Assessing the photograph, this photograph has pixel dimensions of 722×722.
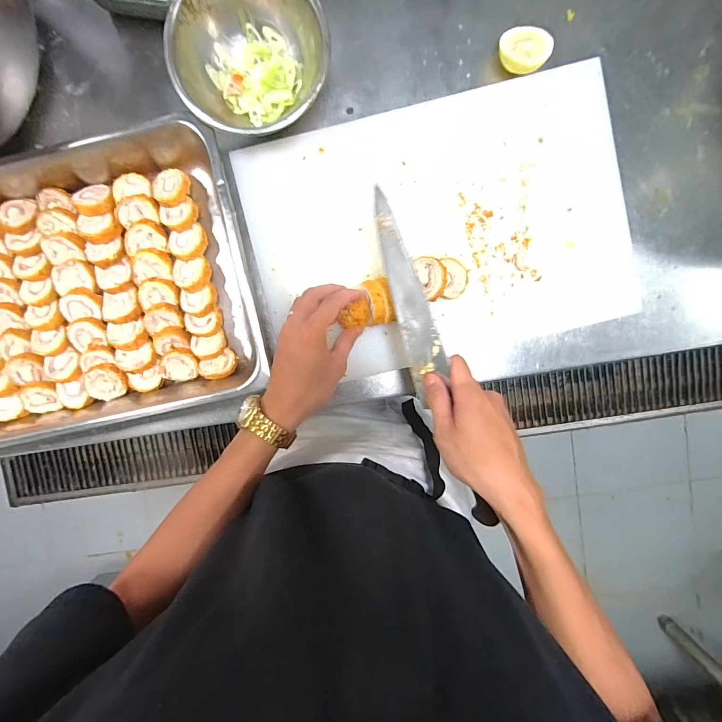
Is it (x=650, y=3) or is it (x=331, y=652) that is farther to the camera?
(x=650, y=3)

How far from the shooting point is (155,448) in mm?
1552

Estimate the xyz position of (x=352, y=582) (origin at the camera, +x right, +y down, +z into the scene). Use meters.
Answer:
(-0.005, 0.137, 0.226)

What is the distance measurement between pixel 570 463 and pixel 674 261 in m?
1.145

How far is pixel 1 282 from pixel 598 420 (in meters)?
1.695

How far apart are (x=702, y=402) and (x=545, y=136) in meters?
1.548

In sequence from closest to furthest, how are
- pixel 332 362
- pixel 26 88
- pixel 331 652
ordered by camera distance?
pixel 331 652 < pixel 332 362 < pixel 26 88

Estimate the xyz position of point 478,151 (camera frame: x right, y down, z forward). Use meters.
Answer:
(0.145, -0.259, 0.453)

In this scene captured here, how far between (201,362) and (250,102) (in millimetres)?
330

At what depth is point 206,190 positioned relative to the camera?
0.477 metres

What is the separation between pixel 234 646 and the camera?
0.181 metres

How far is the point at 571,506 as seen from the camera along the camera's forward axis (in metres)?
1.413

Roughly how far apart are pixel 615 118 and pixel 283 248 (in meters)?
0.448

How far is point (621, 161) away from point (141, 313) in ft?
2.059

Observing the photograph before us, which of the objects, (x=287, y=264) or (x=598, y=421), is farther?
(x=598, y=421)

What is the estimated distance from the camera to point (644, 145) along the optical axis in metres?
0.459

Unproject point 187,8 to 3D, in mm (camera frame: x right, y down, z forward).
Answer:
(-190, -384, 400)

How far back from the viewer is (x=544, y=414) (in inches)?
55.30

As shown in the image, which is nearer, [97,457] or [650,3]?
[650,3]

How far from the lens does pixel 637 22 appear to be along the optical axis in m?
0.451

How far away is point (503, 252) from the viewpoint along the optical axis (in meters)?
0.458

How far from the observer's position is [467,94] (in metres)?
0.453

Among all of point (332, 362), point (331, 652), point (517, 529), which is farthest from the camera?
point (332, 362)
